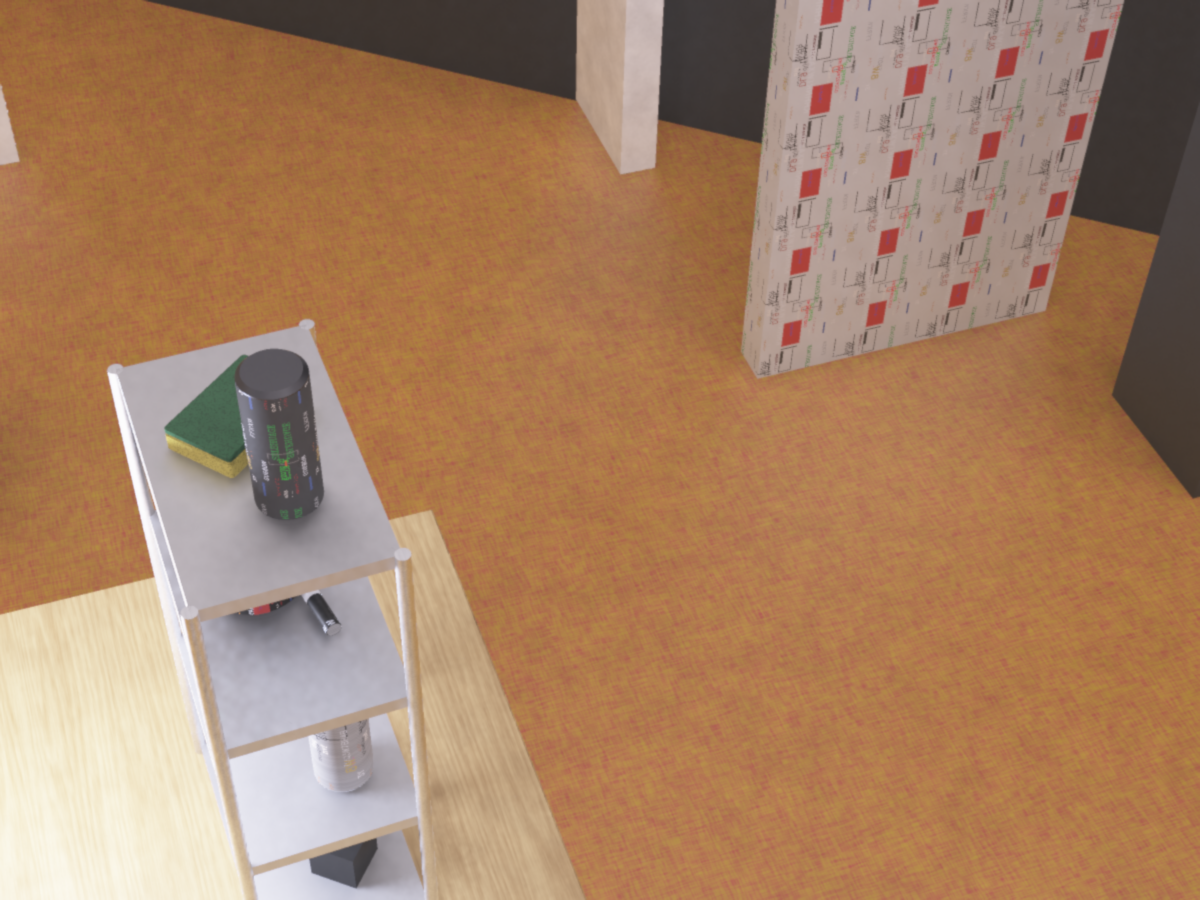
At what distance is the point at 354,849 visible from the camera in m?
1.75

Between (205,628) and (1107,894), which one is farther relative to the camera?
(1107,894)

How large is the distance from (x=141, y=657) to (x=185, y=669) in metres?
0.26

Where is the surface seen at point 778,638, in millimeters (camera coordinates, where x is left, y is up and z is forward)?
(-267, -282, 2786)

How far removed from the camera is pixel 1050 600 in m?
2.85

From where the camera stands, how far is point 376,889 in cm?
177.4

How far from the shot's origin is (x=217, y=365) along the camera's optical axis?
5.005 feet

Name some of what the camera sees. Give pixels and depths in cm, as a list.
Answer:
- can (280,433): 133.8 cm

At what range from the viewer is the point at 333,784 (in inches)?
64.34

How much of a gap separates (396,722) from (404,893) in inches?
8.29

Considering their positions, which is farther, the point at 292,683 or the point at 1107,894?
the point at 1107,894

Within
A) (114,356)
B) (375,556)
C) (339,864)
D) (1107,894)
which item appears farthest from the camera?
(114,356)

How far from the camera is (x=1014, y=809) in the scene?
2583 millimetres

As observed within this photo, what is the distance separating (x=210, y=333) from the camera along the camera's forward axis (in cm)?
323.3

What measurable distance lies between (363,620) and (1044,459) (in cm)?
176.7

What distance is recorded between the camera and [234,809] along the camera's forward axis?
1515mm

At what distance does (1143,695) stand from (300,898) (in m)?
1.45

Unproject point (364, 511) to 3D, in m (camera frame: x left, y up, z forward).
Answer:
(0.179, -0.047, 1.416)
